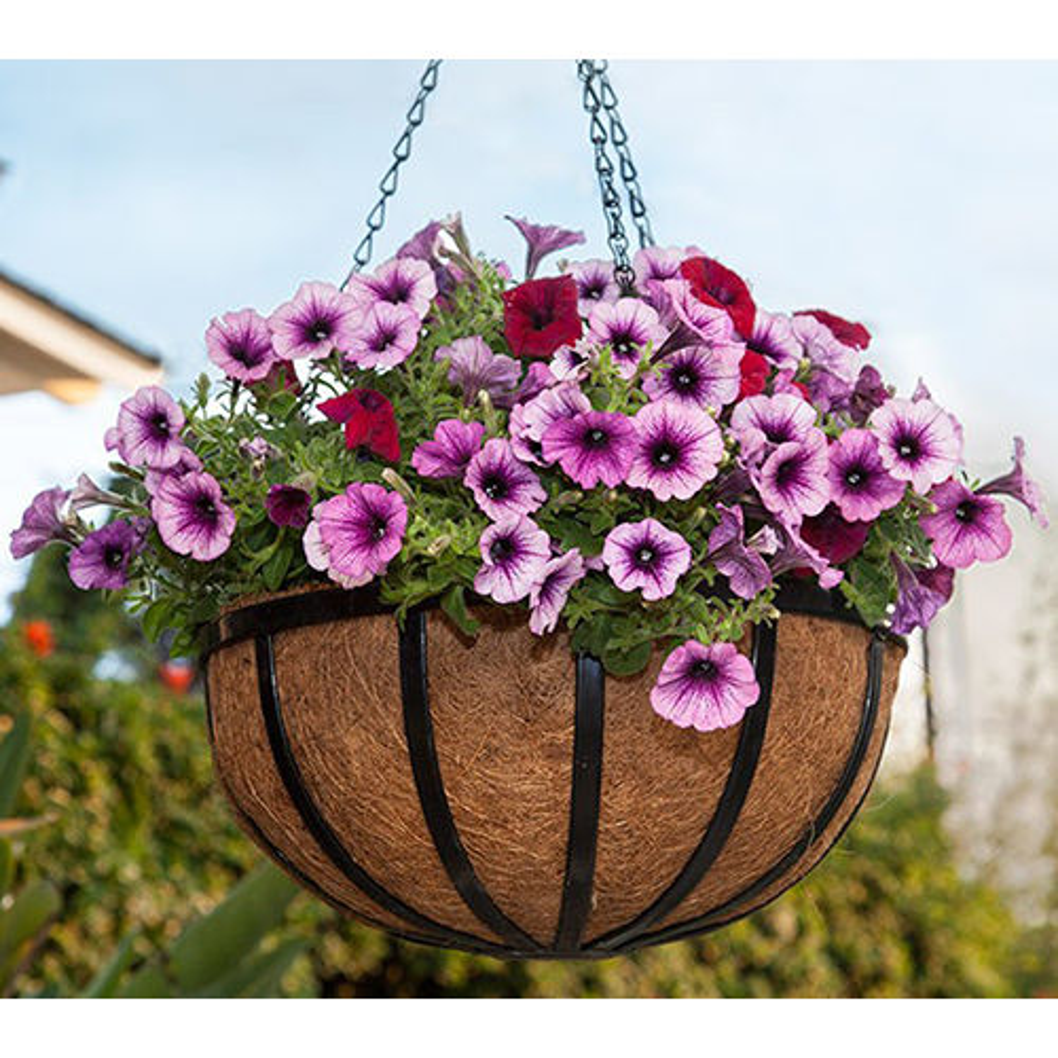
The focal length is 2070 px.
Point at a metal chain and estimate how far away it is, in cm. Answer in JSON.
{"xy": [606, 176], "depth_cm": 119.9}
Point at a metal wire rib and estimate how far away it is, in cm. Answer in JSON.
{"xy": [434, 783], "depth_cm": 104.2}
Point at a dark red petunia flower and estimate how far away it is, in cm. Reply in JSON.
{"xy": [542, 316], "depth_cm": 108.8}
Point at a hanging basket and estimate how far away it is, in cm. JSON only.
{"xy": [532, 773], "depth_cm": 103.4}
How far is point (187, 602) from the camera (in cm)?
116.2
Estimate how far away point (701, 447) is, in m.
1.013
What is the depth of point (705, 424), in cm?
101.3
